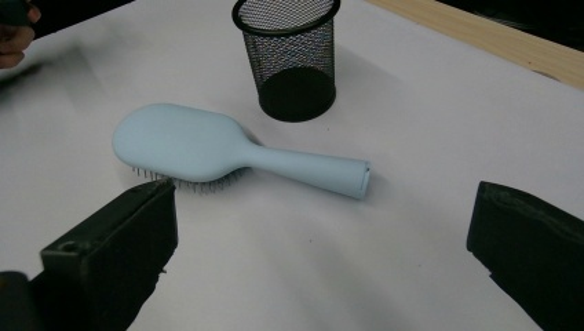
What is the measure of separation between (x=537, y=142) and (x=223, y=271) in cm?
27.8

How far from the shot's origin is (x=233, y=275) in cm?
22.1

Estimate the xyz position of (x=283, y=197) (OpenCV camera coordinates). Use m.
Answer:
(-0.007, 0.026, 0.253)

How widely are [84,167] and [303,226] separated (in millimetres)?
233

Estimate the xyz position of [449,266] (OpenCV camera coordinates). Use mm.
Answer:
(109, 69, 204)

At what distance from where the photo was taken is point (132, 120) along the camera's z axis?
0.859 ft

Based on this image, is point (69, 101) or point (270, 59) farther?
point (69, 101)

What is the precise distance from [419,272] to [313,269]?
0.239ft

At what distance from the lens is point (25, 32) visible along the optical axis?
37.0 centimetres

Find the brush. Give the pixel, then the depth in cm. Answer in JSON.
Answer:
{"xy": [227, 146], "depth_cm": 24.5}

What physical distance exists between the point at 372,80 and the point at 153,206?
29.1 centimetres

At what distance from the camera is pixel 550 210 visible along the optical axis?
0.220 ft

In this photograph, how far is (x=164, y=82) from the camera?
36.5cm

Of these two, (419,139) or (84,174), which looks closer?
(419,139)

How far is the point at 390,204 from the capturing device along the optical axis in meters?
0.236

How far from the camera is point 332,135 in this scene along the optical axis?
284mm

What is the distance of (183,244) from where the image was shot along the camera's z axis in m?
0.240

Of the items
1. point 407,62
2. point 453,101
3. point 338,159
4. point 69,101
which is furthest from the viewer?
point 69,101

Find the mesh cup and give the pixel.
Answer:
(289, 57)
